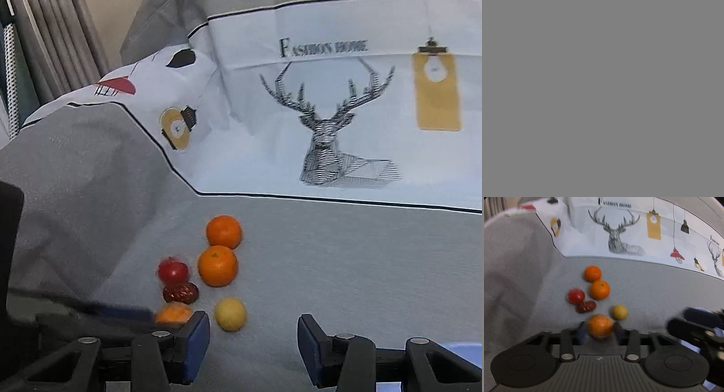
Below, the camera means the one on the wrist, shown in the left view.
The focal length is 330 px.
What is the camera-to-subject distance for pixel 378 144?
0.401 metres

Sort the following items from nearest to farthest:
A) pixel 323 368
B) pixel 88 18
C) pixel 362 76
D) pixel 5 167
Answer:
pixel 323 368, pixel 5 167, pixel 362 76, pixel 88 18

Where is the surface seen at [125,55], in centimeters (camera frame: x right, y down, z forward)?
(-25.8, -32.1, 67.7)

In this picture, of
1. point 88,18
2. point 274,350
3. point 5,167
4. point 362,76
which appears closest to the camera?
point 274,350

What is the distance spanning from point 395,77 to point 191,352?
427mm

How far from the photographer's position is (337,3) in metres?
0.406

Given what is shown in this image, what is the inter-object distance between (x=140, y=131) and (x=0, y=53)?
0.613 m

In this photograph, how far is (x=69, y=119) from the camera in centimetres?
35.6

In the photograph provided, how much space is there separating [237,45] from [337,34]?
153mm

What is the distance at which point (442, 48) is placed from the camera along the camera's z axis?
0.355m

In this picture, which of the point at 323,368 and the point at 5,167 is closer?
the point at 323,368

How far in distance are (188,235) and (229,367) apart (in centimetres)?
18.0

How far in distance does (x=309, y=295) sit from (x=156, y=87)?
347mm

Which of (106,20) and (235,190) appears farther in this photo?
(106,20)

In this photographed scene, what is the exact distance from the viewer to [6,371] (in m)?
0.098

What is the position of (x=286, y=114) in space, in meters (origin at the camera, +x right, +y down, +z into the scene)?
(0.065, -0.120, 0.479)

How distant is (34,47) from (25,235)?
23.20 inches

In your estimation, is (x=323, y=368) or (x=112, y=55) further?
(x=112, y=55)

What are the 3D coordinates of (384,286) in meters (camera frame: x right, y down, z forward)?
(0.119, 0.073, 0.252)

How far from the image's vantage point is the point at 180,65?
0.515m

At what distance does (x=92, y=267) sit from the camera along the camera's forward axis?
1.076 ft

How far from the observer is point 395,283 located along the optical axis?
251 millimetres

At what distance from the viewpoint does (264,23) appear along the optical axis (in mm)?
456
